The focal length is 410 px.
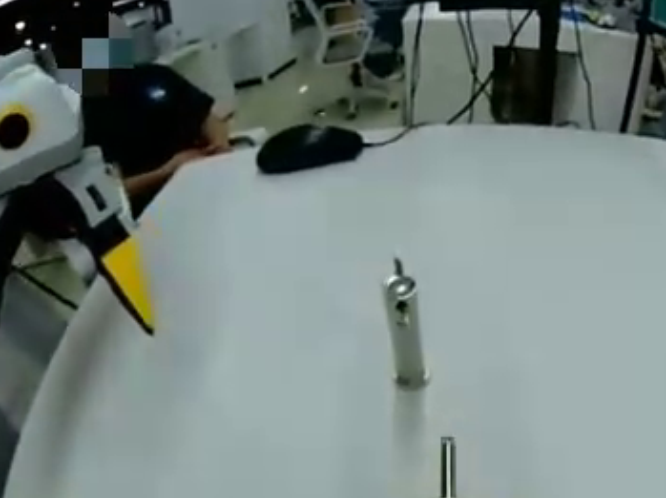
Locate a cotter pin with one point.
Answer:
(447, 462)

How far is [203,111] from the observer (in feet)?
3.527

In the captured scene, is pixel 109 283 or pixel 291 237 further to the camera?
pixel 291 237

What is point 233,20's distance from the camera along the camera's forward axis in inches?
137.00

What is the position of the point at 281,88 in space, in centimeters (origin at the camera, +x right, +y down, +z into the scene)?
(-58.5, -162.1, 387.7)

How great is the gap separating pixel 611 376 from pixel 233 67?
457.3cm

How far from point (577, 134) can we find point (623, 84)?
153.3cm

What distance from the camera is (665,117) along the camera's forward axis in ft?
4.369

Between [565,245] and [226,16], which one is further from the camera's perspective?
[226,16]

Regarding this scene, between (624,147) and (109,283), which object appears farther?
(624,147)

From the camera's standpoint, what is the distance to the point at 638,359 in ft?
0.544

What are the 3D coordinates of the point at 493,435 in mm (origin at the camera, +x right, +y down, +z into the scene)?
(70, 83, 157)

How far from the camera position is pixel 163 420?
0.205m

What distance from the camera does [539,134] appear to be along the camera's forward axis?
0.406m

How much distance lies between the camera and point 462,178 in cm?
34.2

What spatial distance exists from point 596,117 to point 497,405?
1.918 meters

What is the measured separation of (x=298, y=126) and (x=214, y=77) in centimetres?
341.7

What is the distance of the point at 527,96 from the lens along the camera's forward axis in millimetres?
1942
